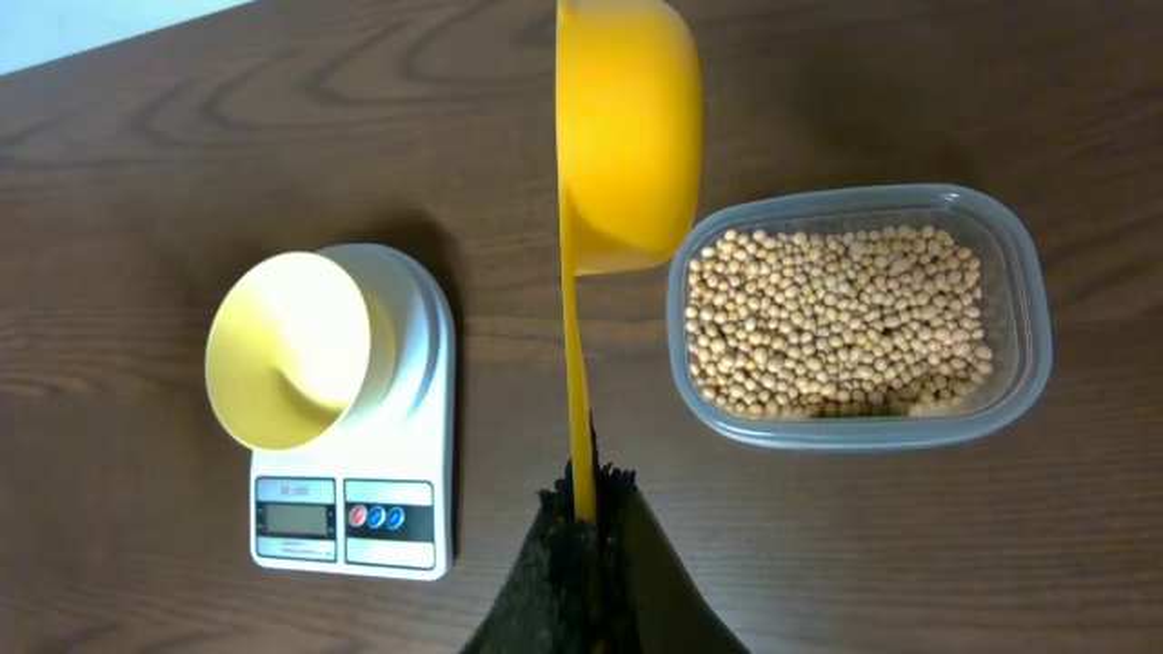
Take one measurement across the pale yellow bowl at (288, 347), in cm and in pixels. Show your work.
Actual size: about 11.7 cm
Opposite edges: (288, 253), (288, 449)
Size in pixels = 449 - 253 = 196 px
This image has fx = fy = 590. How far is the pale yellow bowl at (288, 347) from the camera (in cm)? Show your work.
Distance from the camera = focal length * actual size / size in pixels = 590 * 11.7 / 196 = 35.2 cm
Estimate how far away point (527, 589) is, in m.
0.069
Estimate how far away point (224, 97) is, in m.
0.521
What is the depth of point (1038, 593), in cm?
28.9
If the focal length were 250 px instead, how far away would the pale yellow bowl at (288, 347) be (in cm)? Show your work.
Distance from the camera = focal length * actual size / size in pixels = 250 * 11.7 / 196 = 14.9 cm
